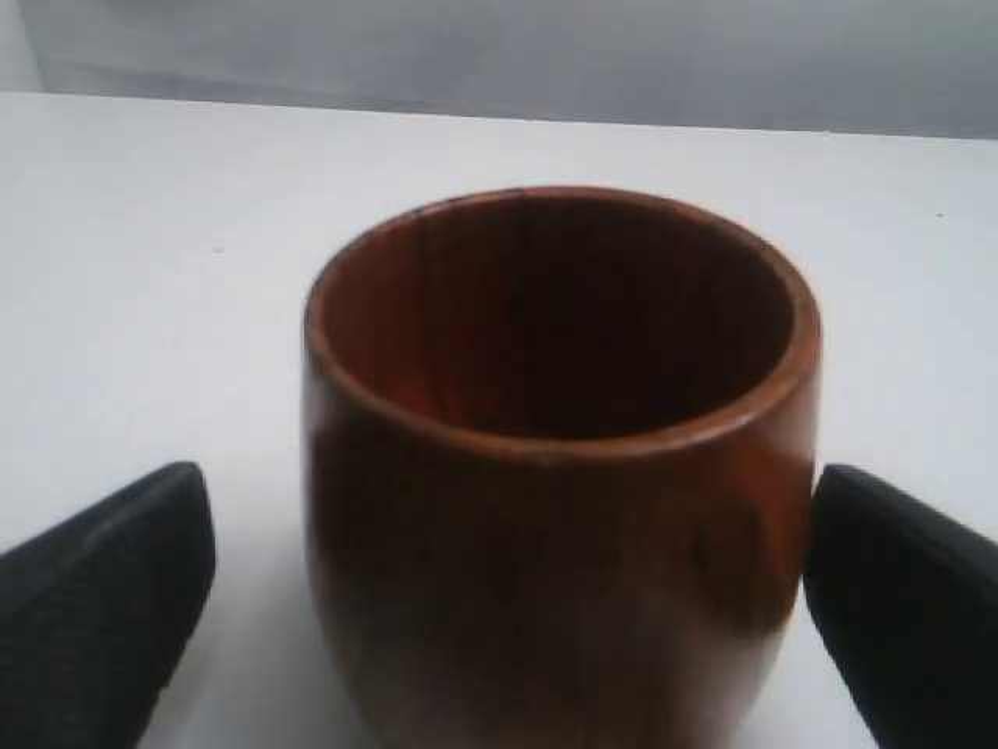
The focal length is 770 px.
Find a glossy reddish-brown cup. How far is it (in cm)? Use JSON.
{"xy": [563, 378], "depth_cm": 14.4}
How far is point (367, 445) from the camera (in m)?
0.083
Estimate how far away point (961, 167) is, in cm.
34.5
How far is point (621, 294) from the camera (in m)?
0.131
